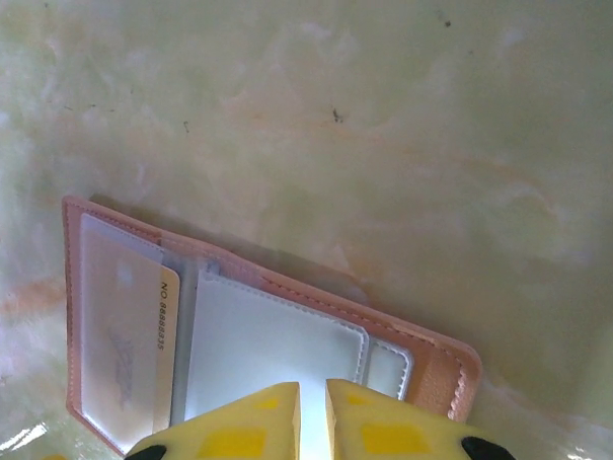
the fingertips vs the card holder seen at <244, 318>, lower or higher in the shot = lower
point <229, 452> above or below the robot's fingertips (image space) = below
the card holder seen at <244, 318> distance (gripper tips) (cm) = 3.5
